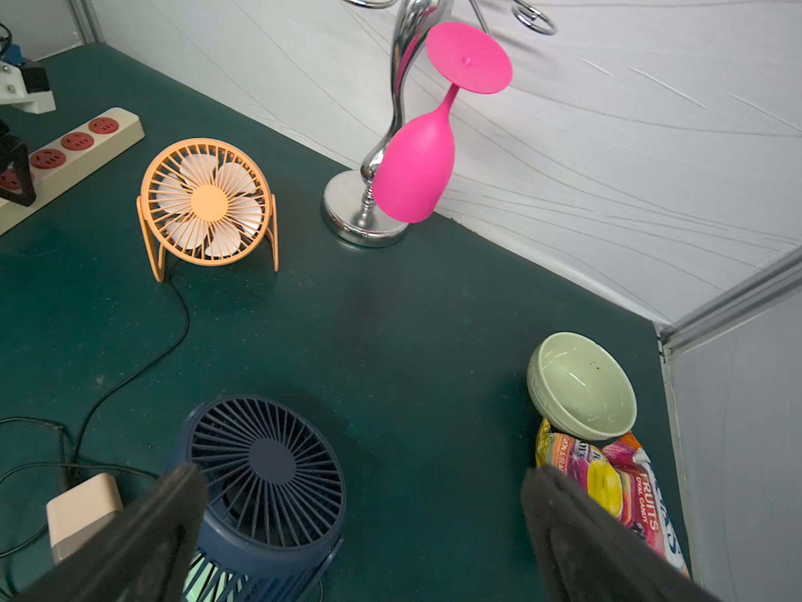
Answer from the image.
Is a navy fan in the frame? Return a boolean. True
